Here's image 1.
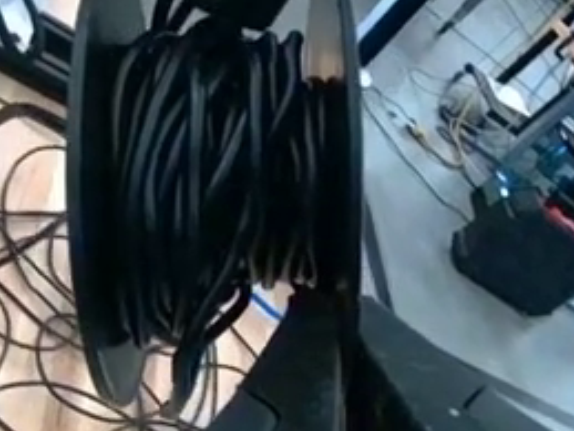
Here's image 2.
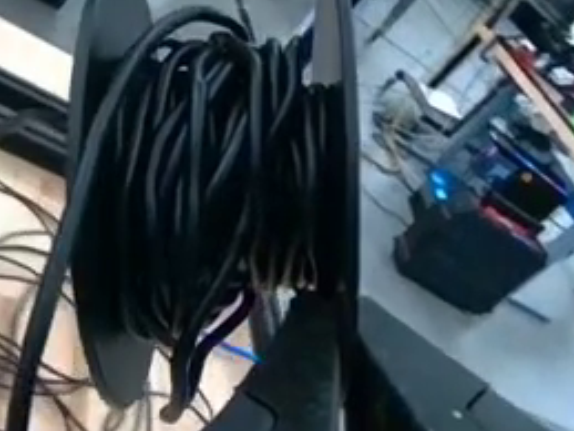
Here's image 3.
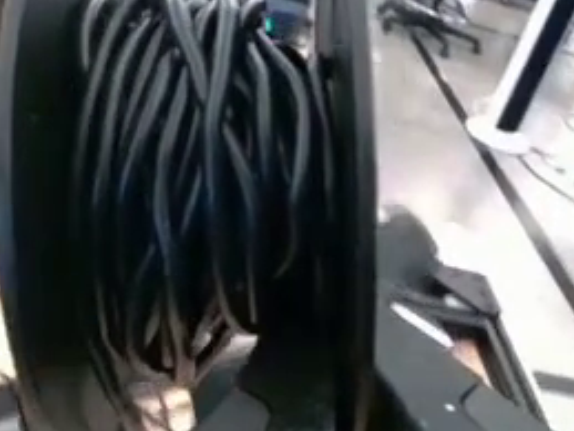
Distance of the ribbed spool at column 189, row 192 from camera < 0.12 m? Yes
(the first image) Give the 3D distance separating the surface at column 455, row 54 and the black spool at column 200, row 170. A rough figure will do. Approximately 4.8 m
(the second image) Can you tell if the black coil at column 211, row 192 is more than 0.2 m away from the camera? No
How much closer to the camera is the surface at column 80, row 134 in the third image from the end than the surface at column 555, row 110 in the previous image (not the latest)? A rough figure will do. 3.0 m
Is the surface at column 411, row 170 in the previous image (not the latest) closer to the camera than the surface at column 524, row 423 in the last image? No
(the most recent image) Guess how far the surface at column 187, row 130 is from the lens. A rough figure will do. Approximately 0.1 m
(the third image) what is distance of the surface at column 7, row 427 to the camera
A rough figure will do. Approximately 0.2 m
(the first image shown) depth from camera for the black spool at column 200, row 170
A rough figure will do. Approximately 0.1 m
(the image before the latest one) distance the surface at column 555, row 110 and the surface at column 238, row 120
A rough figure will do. Approximately 3.2 m
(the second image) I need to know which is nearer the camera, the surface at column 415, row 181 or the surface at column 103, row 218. The surface at column 103, row 218
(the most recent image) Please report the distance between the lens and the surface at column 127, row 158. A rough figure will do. Approximately 0.1 m
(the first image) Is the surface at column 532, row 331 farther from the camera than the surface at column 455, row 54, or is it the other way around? The surface at column 455, row 54
